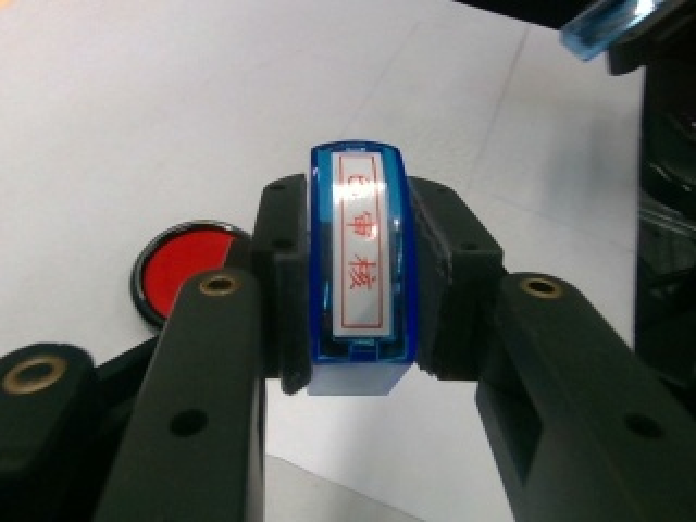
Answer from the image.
> Estimate how far from the lens the blue stamp at (359, 266) is. I need it in mm.
98 mm
> Which has the lower depth value, the surface at (329, 475) or the surface at (320, 153)?
the surface at (320, 153)
> Looking from the camera, how much further away is the surface at (192, 251) than the surface at (516, 440) in mm?
161 mm
> need distance the surface at (320, 153) to the blue stamp at (359, 266)
I need it in mm.
29 mm
> How far back from the lens is the surface at (72, 290) in mm?
227 mm
> distance from camera to the surface at (386, 405) in mm?
217 mm
> The surface at (327, 201) — depth in mm?
102 mm
> what's the real distance the surface at (192, 251) to the surface at (329, 475)
I need it in mm.
125 mm
